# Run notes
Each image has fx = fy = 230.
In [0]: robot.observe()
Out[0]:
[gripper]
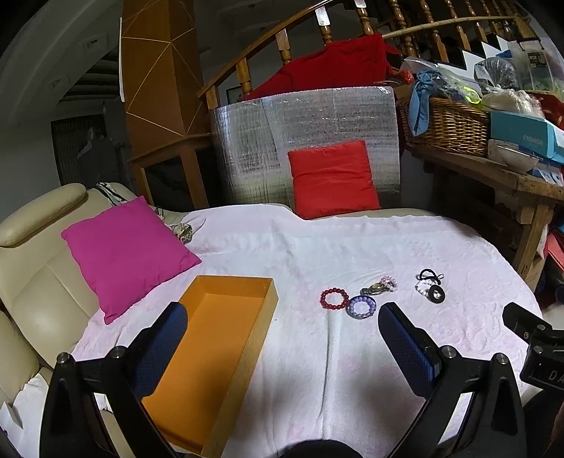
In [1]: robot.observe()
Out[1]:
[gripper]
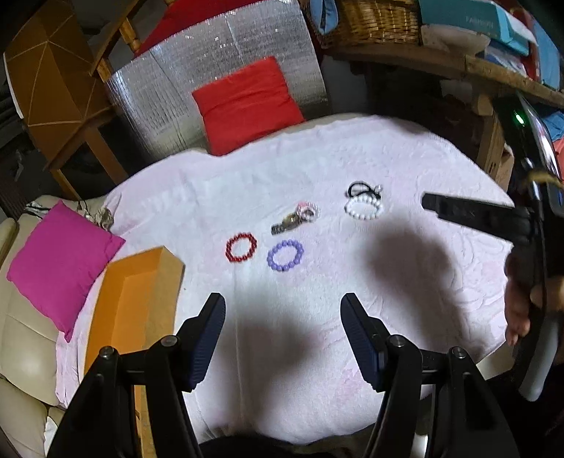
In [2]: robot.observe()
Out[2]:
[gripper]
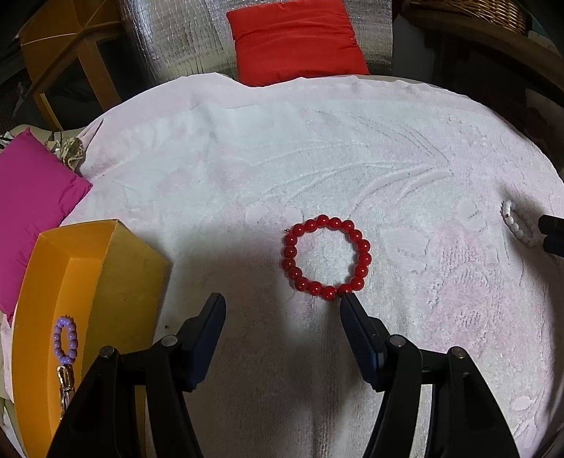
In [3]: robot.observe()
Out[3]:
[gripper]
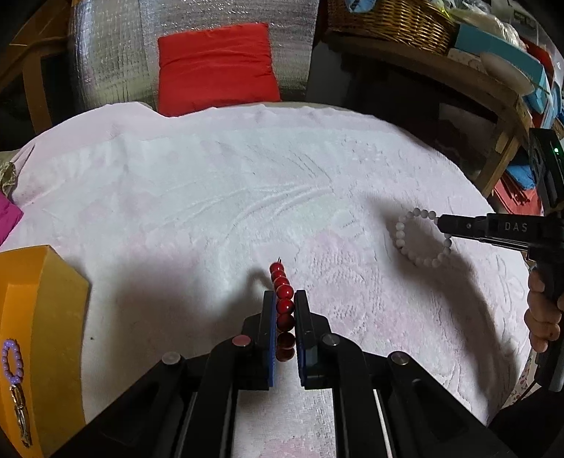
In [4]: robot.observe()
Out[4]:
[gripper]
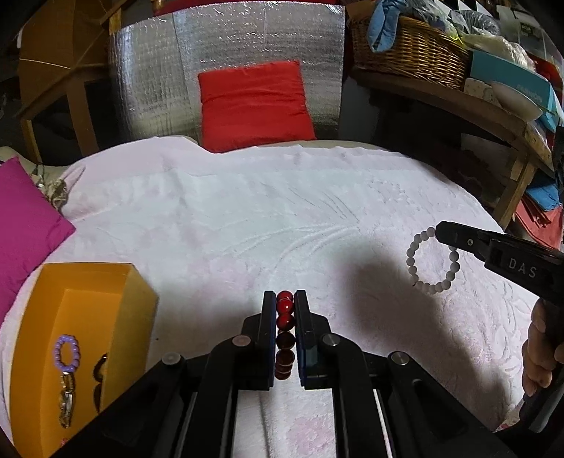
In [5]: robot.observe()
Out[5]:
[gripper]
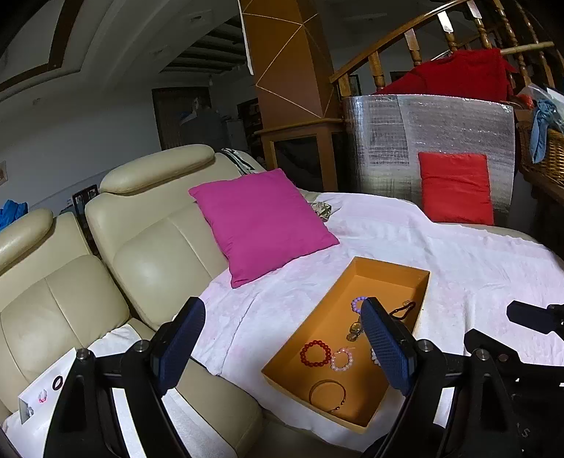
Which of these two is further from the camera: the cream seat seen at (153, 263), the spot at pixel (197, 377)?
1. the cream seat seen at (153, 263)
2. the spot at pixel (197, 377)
1.
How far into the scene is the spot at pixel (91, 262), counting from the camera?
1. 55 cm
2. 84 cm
1.
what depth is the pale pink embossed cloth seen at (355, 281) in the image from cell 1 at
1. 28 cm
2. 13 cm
1.
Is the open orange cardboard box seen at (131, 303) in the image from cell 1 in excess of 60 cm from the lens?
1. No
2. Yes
1.
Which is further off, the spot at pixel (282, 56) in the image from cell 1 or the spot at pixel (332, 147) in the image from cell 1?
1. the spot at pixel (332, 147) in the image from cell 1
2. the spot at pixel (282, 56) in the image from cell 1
2.
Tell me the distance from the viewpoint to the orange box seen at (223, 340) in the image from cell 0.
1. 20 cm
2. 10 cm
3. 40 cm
3.
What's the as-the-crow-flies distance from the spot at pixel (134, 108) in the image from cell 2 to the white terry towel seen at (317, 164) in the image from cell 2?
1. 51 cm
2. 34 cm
1.
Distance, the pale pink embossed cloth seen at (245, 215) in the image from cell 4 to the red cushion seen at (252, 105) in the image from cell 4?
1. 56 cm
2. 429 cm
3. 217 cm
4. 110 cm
1.
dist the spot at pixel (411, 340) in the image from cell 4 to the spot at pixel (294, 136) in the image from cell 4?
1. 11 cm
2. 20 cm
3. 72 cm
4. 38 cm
3.
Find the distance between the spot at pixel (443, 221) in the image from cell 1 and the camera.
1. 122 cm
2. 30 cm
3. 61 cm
2.
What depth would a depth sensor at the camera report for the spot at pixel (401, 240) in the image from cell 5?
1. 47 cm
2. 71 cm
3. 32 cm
2.
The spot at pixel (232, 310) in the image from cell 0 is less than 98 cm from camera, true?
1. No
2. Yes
2.
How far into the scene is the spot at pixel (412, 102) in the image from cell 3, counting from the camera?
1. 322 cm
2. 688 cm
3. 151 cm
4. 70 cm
4.
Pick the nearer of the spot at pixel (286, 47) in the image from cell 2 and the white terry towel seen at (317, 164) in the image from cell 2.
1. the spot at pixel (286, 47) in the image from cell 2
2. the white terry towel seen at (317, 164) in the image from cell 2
2.
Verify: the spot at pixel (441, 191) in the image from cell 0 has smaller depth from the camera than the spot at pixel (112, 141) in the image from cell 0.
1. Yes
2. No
1.
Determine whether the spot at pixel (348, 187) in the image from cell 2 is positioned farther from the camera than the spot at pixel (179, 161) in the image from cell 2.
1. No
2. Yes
1.
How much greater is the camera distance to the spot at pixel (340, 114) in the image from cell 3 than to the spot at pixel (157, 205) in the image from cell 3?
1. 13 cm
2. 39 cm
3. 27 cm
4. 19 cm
3.
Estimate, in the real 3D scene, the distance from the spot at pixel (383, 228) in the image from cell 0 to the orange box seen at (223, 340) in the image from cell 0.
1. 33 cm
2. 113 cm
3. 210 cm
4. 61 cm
4.
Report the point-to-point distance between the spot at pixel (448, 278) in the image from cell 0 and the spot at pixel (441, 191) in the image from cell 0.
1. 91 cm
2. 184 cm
1.
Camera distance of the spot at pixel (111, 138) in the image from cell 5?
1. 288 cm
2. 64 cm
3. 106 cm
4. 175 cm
1.
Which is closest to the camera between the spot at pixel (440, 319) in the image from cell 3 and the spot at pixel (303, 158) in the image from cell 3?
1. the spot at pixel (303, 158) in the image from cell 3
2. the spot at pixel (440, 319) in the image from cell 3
2.
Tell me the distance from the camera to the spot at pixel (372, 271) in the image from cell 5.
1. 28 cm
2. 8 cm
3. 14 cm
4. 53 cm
4.
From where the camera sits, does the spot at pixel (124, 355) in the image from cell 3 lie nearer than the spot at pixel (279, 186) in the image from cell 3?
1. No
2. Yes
2.
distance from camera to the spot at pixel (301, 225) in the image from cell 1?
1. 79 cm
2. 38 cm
2.
